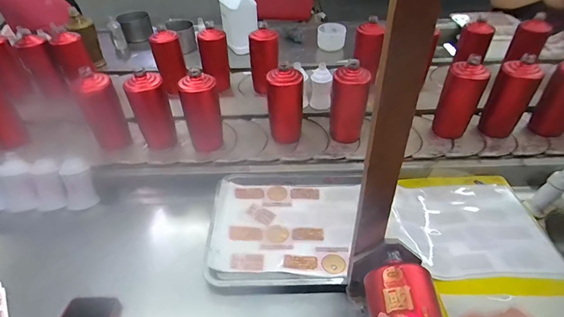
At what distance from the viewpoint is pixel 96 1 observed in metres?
1.507

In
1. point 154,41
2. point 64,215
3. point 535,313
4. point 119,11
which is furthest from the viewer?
point 119,11

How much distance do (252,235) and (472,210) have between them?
44.5 cm

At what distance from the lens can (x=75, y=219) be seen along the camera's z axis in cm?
69.4

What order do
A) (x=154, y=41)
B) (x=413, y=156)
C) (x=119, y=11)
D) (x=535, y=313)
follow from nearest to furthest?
(x=535, y=313)
(x=413, y=156)
(x=154, y=41)
(x=119, y=11)

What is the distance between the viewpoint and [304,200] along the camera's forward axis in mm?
691

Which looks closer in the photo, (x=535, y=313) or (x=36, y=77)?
(x=535, y=313)

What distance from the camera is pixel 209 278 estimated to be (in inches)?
21.35

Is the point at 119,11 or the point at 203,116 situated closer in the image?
the point at 203,116

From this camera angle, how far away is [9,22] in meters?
1.246

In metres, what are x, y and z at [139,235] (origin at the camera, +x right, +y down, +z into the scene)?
(-0.292, 0.159, 0.680)

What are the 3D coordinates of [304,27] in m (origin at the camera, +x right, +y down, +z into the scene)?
(0.091, -0.525, 1.325)

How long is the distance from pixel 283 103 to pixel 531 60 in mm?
555

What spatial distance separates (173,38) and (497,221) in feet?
3.078

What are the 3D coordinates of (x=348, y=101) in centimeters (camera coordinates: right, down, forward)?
(14.8, -12.9, 74.1)

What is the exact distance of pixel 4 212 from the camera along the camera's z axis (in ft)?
2.360

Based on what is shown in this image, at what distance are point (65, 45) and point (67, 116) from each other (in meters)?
0.231

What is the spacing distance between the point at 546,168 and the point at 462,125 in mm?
202

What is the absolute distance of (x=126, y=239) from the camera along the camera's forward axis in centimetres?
67.2

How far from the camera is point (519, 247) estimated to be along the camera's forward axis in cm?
58.9

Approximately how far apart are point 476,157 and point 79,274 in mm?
871

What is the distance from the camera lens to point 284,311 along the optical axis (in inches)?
20.41

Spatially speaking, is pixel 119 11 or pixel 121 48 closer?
pixel 121 48
